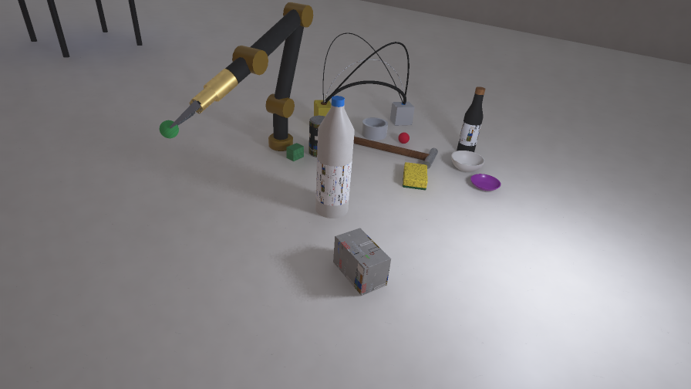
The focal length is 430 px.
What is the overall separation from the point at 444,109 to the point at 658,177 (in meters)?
0.804

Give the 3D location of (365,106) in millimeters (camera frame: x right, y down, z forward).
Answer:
(86, -369, 1796)

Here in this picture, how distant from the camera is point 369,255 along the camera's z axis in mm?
883

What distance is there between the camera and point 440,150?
149.6 centimetres

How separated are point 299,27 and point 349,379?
1.002 meters

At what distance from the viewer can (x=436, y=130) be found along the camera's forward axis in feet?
5.384

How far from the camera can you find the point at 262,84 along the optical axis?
6.387 ft

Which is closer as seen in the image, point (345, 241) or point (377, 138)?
point (345, 241)

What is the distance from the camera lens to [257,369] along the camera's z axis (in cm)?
73.3

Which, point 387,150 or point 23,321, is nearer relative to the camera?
point 23,321

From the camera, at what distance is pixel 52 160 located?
4.164 ft

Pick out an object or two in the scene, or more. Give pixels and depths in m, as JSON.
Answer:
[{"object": "bowl", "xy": [485, 182], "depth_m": 1.317}, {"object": "ball", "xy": [168, 130], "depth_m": 0.990}, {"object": "bottle", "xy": [334, 161], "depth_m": 1.023}]

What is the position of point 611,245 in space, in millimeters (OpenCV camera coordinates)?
(683, 130, 1096)

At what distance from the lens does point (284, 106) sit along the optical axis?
52.22 inches

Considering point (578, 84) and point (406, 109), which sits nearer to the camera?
point (406, 109)

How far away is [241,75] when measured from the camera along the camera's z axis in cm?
107.5

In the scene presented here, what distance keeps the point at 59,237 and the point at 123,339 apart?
14.78 inches

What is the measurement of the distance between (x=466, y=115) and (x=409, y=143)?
22.1cm
